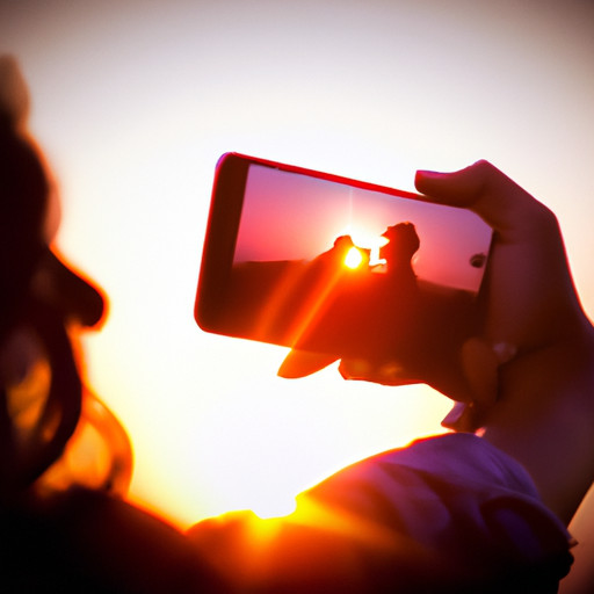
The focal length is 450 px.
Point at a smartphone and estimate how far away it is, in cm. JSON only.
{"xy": [337, 262], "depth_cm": 22.4}
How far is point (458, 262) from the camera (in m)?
0.23
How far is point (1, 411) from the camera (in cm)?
18.9
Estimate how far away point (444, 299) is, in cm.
22.8
